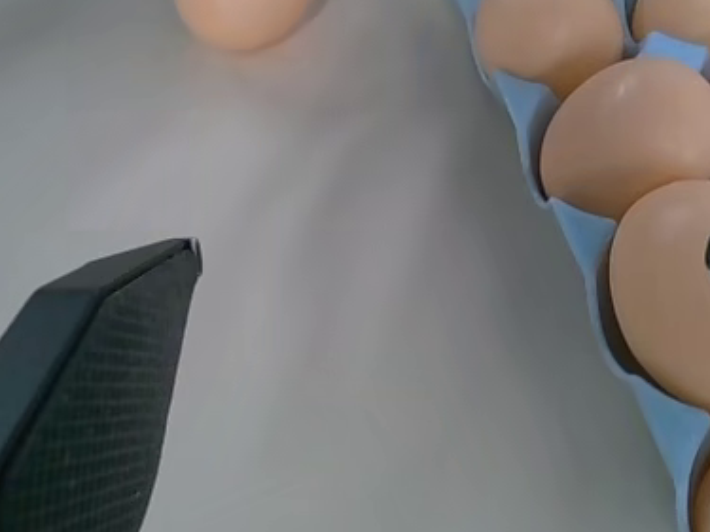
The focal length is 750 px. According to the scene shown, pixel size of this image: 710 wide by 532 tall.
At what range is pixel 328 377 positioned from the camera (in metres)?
0.19

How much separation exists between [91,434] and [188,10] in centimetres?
19.3

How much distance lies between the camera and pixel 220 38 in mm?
239

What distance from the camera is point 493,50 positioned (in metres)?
0.21

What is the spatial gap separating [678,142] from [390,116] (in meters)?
0.10

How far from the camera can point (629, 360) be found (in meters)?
0.16

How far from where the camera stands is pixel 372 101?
9.66 inches

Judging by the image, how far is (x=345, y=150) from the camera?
0.23 m

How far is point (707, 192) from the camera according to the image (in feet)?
0.52

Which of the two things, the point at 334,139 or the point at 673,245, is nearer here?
the point at 673,245

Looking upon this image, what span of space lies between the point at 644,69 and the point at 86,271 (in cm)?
14.5

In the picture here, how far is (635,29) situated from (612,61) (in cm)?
2.2

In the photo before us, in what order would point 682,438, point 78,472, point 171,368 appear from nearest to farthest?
1. point 78,472
2. point 171,368
3. point 682,438

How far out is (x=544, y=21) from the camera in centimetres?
20.0

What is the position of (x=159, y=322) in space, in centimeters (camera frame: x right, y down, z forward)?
(-2.3, 0.7, 9.2)

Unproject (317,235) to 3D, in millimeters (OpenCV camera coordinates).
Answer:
(-10, -9, 216)

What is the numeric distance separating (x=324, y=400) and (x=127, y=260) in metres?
0.10

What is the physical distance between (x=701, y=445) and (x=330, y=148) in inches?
5.46

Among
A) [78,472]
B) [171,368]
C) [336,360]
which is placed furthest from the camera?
[336,360]

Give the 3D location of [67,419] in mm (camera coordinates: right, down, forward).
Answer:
(-25, 13, 68)

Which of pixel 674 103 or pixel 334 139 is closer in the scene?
pixel 674 103

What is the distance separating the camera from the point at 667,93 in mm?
171

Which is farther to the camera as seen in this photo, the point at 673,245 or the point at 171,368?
the point at 673,245
